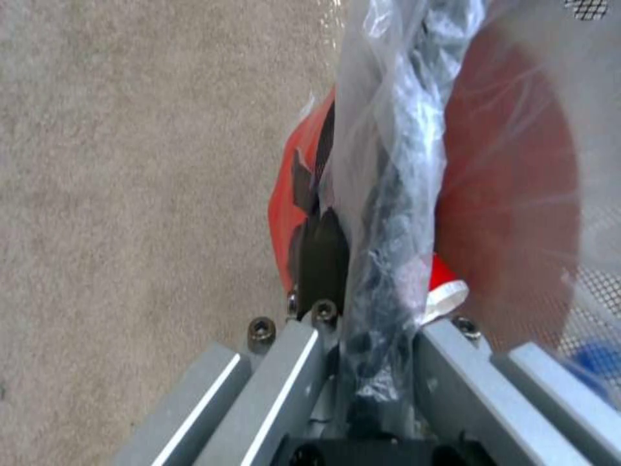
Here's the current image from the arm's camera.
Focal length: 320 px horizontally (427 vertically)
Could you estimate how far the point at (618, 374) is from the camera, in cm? I'd say 16.9 cm.
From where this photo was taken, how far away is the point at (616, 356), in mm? Close to 172 mm.
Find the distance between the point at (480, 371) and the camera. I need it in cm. About 7.3 cm from the camera.
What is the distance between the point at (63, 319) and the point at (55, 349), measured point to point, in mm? Just about 24 mm.
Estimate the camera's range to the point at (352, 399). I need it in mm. Roughly 88 mm from the viewpoint.
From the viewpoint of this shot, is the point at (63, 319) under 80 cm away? yes
